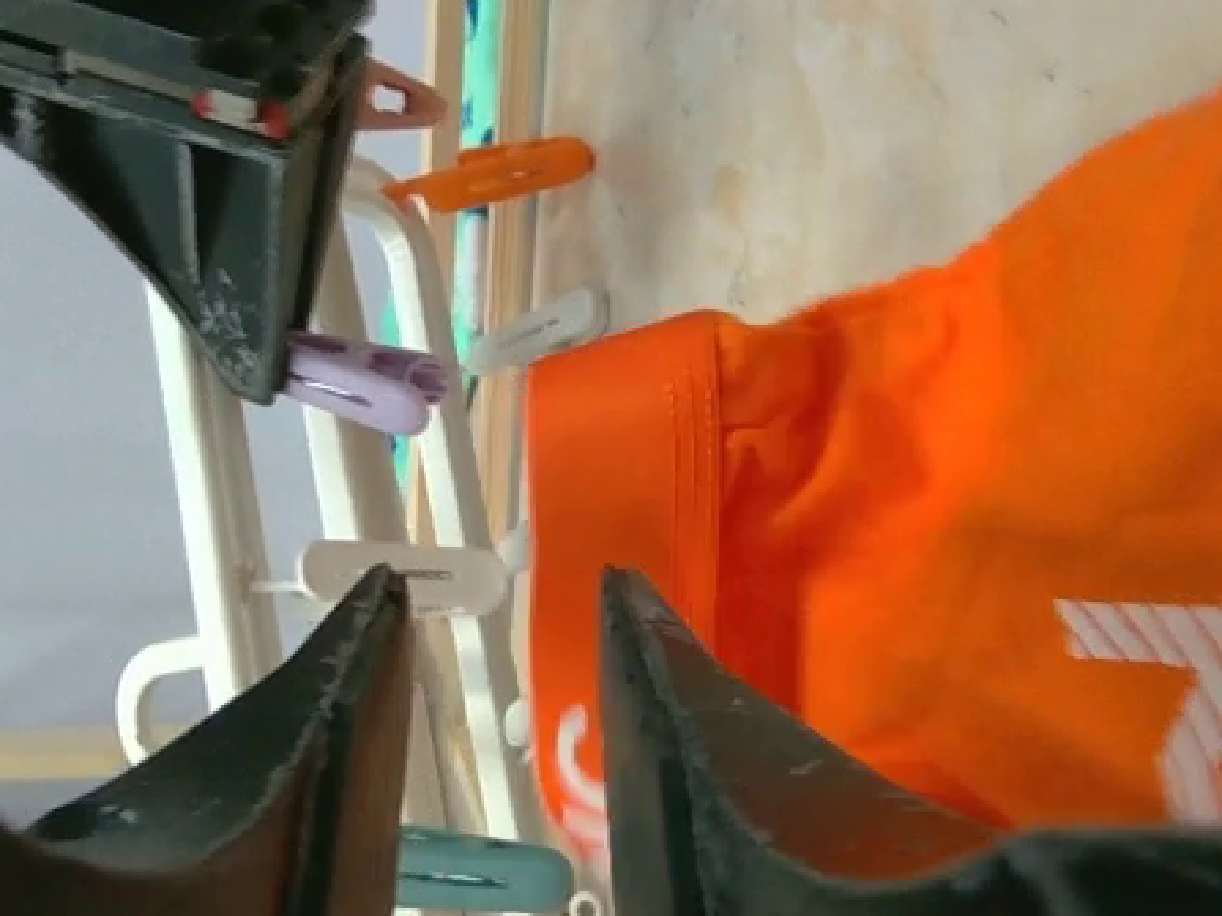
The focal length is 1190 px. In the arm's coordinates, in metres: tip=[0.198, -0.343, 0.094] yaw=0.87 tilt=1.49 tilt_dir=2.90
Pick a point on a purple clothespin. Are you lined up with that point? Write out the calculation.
Purple clothespin: at (367, 381)
Spot straight below the gripper: (929, 604)
Gap right in the image ~ -0.137 m
Gap up in the image ~ 0.068 m
Image right, in the arm's axes = (cos(yaw), sin(yaw)) = (cos(0.87), sin(0.87)) = (0.645, 0.764)
Image up, in the arm's axes = (-sin(yaw), cos(yaw)) = (-0.764, 0.645)
Move = gap right * image right + gap up * image up = -0.137 * (0.645, 0.764) + 0.068 * (-0.764, 0.645) = (-0.140, -0.061) m
Target = tip + move = (0.198, -0.343) + (-0.140, -0.061) = (0.058, -0.404) m
Length of the move = sqrt((-0.140)**2 + (-0.061)**2) = 0.153 m
Lined up (within 0.02 m)? 0.153 >= 0.02, so no
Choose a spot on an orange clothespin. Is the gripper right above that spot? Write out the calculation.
Orange clothespin: at (504, 170)
Spot straight below the gripper: (929, 604)
Gap right in the image ~ -0.222 m
Gap up in the image ~ 0.170 m
Image right, in the arm's axes = (cos(yaw), sin(yaw)) = (cos(0.87), sin(0.87)) = (0.645, 0.764)
Image up, in the arm's axes = (-sin(yaw), cos(yaw)) = (-0.764, 0.645)
Move = gap right * image right + gap up * image up = -0.222 * (0.645, 0.764) + 0.170 * (-0.764, 0.645) = (-0.273, -0.060) m
Target = tip + move = (0.198, -0.343) + (-0.273, -0.060) = (-0.075, -0.403) m
Length of the move = sqrt((-0.273)**2 + (-0.060)**2) = 0.280 m
Lined up (within 0.02 m)? 0.280 >= 0.02, so no
